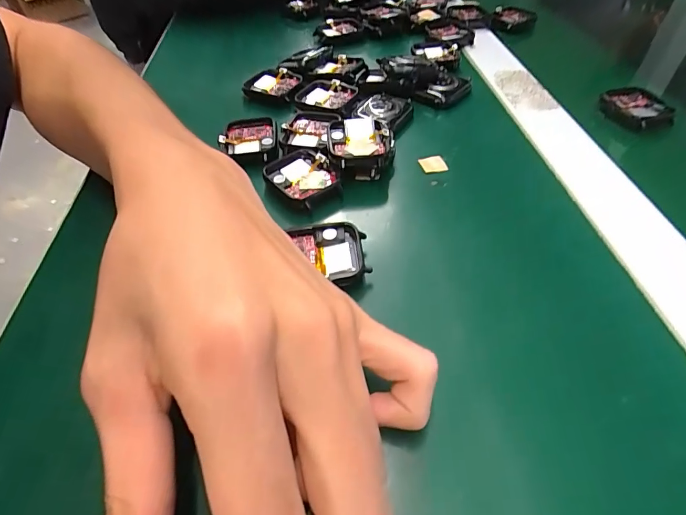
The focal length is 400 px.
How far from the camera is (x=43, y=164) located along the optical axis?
1555 mm

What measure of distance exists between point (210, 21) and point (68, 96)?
0.966 feet

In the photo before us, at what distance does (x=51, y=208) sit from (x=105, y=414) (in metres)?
1.637

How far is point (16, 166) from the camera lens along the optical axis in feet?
5.191

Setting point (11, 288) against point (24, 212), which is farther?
point (24, 212)

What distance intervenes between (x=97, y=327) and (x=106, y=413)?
25 millimetres

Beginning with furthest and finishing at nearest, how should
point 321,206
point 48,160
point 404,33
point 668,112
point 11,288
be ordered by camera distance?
point 48,160 > point 11,288 > point 404,33 > point 668,112 > point 321,206

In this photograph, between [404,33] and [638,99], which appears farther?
[404,33]

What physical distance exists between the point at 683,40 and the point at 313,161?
2.495ft

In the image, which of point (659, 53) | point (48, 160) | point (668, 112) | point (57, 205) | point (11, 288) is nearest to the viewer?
point (668, 112)

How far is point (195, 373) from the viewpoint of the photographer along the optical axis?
90mm

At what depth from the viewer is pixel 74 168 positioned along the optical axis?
4.917 feet

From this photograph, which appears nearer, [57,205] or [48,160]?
[57,205]

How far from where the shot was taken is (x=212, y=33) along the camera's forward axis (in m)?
0.458

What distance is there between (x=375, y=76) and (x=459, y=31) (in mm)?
126

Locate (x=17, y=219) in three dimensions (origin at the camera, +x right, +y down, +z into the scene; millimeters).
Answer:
(-1168, -137, 1436)

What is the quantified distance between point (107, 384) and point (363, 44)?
37.6cm

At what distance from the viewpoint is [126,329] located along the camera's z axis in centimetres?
11.7

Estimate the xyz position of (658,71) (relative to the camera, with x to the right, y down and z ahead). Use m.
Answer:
(0.545, -0.321, 0.691)

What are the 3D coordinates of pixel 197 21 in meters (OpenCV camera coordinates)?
(-0.171, -0.276, 0.469)

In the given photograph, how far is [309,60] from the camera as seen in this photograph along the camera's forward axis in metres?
0.330

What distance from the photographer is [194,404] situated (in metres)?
0.091

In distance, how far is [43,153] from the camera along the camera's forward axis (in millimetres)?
1640
